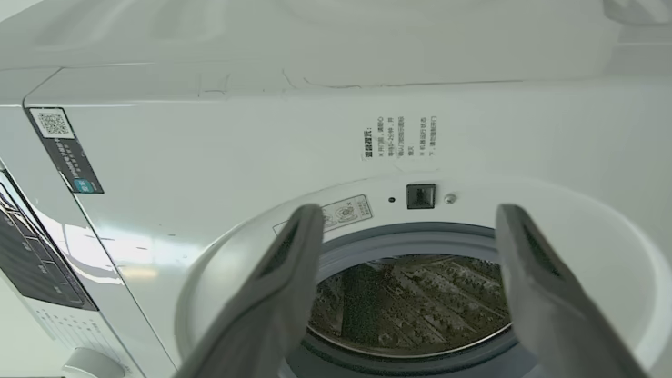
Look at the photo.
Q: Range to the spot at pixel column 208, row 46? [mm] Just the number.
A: 341
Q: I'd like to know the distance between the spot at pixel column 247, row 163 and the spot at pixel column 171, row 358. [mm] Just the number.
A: 255
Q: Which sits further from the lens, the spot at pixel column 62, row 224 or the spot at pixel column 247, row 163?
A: spot at pixel column 62, row 224
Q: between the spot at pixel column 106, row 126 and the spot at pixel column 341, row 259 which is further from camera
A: spot at pixel column 341, row 259
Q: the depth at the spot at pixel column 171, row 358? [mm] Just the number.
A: 453
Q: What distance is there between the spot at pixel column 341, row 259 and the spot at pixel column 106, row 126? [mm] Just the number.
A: 195
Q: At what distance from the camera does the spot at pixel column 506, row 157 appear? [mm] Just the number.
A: 284
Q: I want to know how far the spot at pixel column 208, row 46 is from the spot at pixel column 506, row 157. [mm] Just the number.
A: 228
